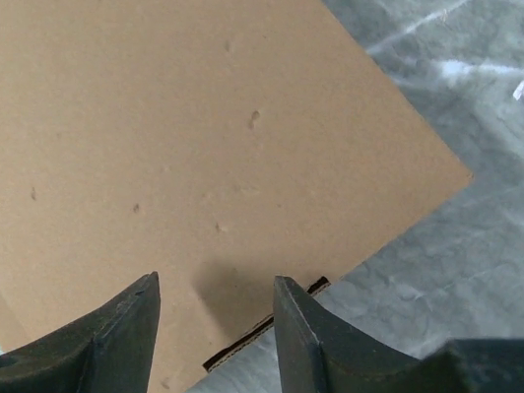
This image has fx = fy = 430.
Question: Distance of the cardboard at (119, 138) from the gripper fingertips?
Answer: Distance is 7.4 centimetres.

